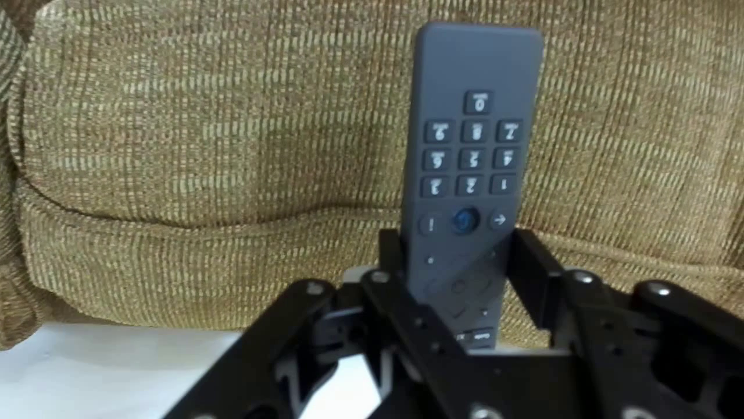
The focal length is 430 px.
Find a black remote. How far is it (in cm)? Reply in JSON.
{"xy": [476, 60], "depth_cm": 13.7}
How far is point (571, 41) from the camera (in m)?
0.206
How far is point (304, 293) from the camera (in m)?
0.115
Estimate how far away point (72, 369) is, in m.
0.317
